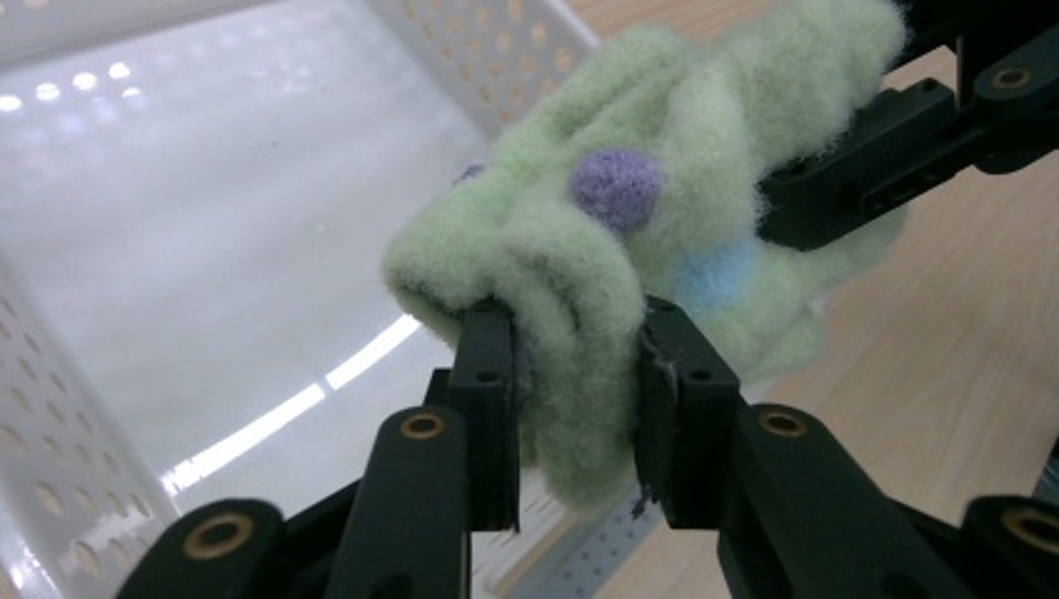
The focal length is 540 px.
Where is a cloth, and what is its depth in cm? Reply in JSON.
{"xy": [588, 250], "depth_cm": 8.4}
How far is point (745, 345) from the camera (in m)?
0.099
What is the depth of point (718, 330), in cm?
9.7
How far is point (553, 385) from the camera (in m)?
0.090
